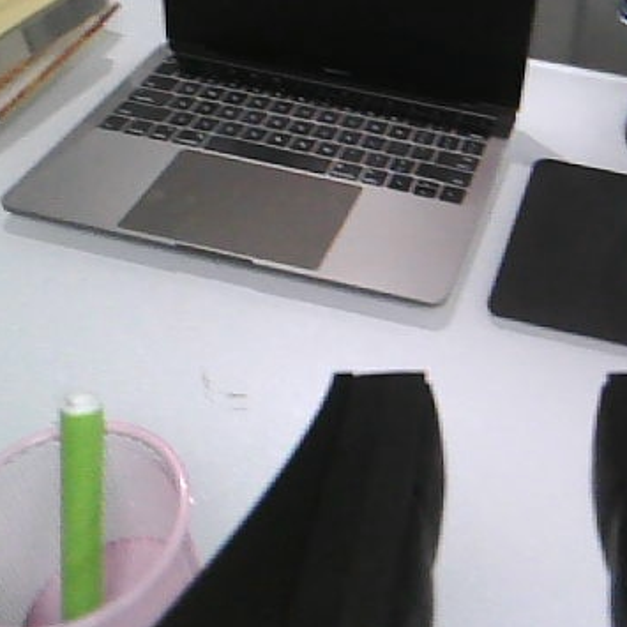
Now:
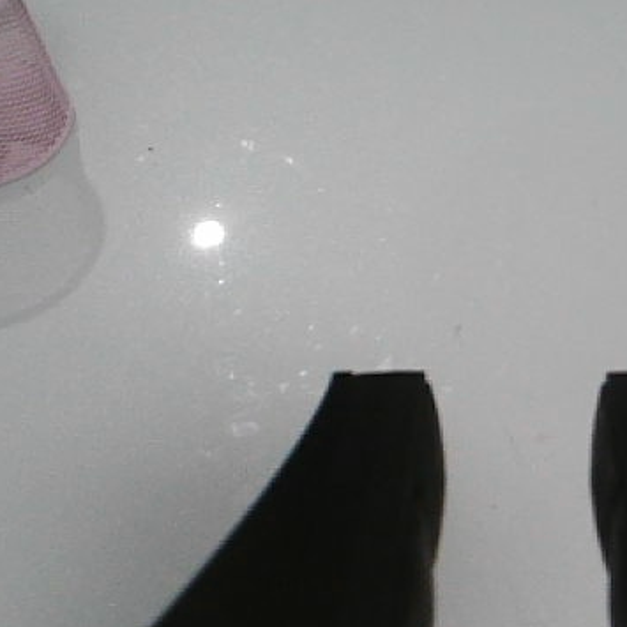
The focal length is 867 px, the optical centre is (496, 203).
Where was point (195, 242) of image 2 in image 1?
out of view
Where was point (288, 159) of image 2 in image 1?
out of view
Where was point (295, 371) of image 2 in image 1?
out of view
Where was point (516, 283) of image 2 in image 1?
out of view
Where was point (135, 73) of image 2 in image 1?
hidden
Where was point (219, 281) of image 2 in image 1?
out of view
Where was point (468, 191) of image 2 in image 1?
out of view
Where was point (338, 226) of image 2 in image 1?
out of view
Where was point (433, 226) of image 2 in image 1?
out of view
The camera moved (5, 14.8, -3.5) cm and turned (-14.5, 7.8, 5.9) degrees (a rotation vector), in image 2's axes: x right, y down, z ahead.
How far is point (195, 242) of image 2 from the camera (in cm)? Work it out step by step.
Match in image 1: out of view, so can't triangulate
Depth by eye ≈ 41.7 cm
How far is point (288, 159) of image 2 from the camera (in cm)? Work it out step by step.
Match in image 1: out of view, so can't triangulate
Depth by eye ≈ 44.9 cm
